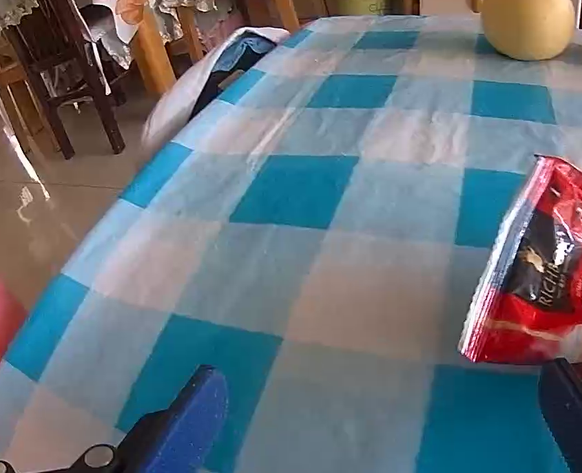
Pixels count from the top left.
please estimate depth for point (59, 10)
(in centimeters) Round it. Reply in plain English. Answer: The camera is separated from point (59, 10) by 96 centimeters.
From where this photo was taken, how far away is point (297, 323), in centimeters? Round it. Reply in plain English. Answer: The range from the camera to point (297, 323) is 16 centimeters.
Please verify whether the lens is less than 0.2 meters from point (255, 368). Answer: yes
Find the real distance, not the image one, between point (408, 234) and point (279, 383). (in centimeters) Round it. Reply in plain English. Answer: The distance separating point (408, 234) and point (279, 383) is roughly 8 centimeters.
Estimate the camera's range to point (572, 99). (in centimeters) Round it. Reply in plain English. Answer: The camera sees point (572, 99) at a depth of 23 centimeters.
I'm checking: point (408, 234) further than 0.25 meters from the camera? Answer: no
